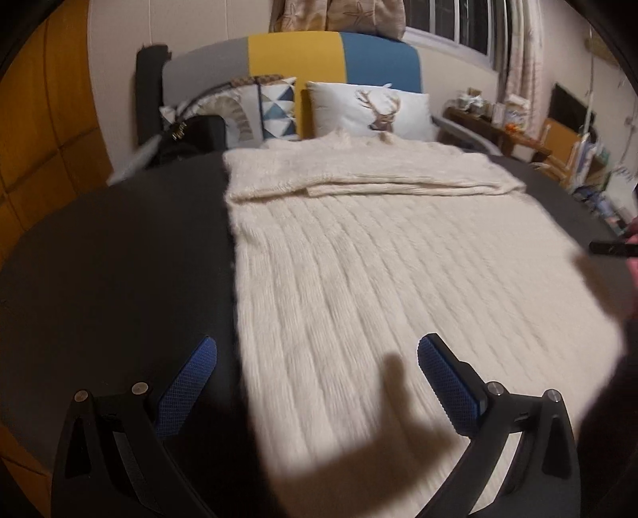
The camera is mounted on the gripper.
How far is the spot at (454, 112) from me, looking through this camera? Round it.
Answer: 102 centimeters
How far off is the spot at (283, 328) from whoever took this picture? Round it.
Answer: 15 centimeters
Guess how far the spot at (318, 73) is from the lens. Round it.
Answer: 73 centimeters
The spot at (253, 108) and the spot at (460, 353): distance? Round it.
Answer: 85 centimeters
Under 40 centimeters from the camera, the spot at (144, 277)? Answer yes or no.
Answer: yes
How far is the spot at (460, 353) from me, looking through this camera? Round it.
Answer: 13 centimeters
